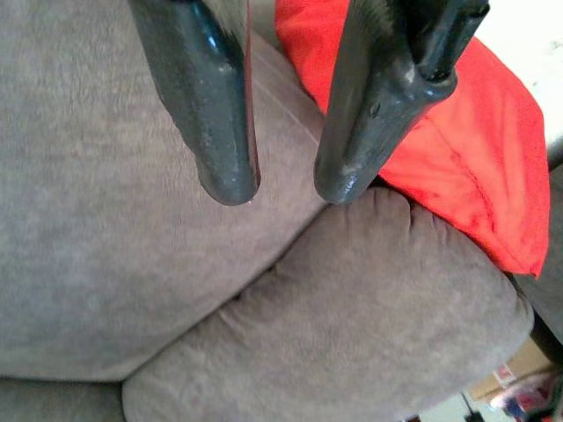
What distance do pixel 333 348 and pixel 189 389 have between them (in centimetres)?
22.2

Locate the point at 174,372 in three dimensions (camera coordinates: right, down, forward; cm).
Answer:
(-14.7, 21.8, 46.4)

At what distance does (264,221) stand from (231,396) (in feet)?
0.747

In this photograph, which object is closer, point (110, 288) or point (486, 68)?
point (486, 68)

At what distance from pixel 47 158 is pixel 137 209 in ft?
0.245

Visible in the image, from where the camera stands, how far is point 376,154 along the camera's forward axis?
0.073 meters

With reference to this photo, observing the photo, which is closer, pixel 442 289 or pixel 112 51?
pixel 112 51

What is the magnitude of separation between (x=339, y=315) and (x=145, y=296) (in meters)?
0.205

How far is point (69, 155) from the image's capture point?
254 millimetres

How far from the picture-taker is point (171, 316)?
414 millimetres

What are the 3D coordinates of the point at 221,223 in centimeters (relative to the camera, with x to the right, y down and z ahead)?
(-6.0, 1.4, 33.1)

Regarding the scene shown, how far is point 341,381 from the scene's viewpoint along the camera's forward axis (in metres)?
0.362

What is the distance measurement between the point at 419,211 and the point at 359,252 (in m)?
0.071

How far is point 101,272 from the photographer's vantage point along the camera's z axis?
0.332 metres

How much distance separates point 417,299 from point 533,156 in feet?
0.548

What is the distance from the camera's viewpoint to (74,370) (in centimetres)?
46.6

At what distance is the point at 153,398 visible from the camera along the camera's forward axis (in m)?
0.489

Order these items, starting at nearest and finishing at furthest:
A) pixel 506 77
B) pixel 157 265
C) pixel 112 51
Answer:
pixel 112 51 < pixel 506 77 < pixel 157 265

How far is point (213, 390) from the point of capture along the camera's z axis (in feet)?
1.408

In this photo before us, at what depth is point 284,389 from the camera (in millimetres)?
385

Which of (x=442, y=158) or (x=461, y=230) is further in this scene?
(x=461, y=230)

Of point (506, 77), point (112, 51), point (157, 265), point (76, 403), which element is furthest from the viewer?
point (76, 403)

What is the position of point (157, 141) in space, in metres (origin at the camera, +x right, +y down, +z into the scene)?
(-0.099, -0.052, 0.270)
